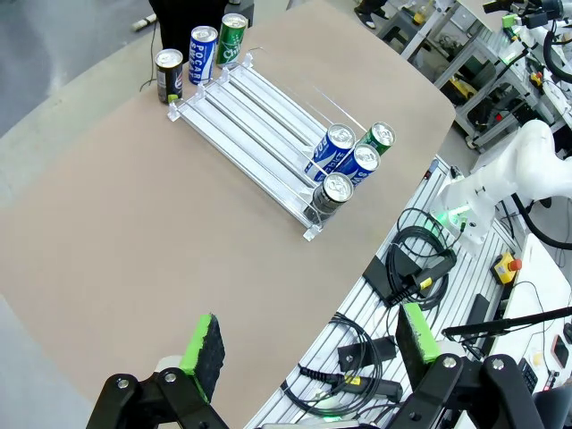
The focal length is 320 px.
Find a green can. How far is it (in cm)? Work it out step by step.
Pixel: (380, 136)
Edge pixels: (369, 130), (388, 148)
Span in pixels = √((388 - 369)² + (148 - 130)²) = 26 px
True span ≈ 4.7 cm
Distance = focal length · true span / span in pixels = 320 · 4.7 / 26 = 57.8 cm
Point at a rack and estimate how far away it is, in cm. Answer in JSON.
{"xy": [241, 112], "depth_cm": 65.6}
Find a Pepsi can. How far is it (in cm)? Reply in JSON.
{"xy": [203, 36], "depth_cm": 54.3}
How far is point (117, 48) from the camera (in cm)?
165.4
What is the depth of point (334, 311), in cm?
58.0
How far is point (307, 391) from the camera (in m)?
0.64
